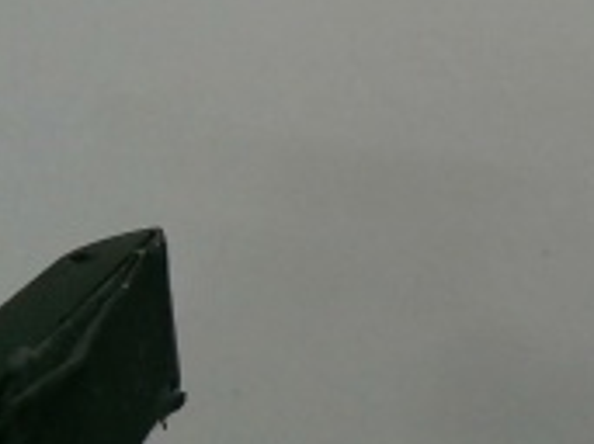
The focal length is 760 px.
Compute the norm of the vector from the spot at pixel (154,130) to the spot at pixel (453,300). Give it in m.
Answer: about 0.093 m
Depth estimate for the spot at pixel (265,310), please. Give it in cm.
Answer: about 16.9 cm
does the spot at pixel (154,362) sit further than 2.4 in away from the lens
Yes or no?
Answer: yes
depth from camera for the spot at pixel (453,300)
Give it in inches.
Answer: about 6.4 in
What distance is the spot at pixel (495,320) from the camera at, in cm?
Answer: about 15.8 cm
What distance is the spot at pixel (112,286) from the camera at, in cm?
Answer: about 8.5 cm
